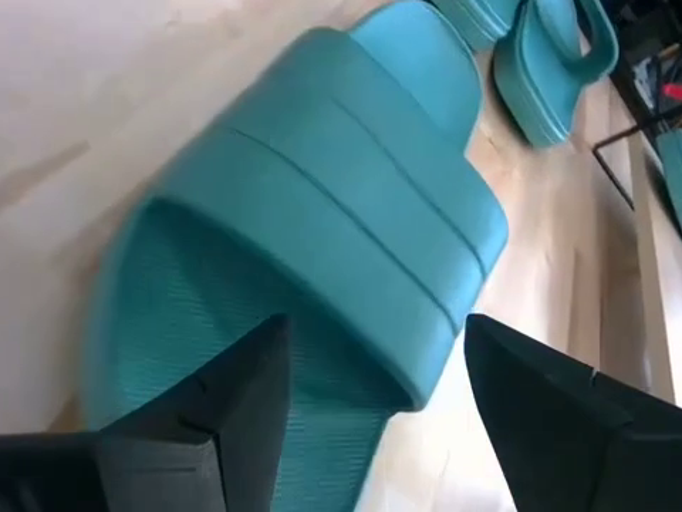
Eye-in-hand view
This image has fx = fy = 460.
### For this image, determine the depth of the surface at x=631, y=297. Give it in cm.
41.4 cm

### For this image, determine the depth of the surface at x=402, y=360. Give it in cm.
12.0 cm

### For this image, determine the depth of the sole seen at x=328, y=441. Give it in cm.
13.7 cm

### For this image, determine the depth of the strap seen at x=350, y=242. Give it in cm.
12.0 cm

